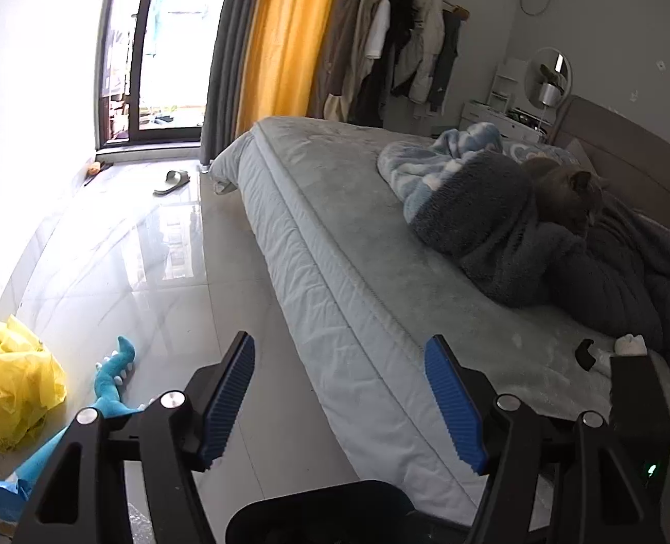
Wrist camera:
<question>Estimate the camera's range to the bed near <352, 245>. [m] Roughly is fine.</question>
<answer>0.46 m</answer>
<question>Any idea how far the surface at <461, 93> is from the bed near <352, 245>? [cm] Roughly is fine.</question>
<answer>242 cm</answer>
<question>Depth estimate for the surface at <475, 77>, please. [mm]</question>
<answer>2072 mm</answer>
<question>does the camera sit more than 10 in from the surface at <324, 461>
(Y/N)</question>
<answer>Y</answer>
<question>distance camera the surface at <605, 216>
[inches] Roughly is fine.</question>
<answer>19 in</answer>
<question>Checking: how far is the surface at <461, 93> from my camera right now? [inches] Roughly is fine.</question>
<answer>84 in</answer>
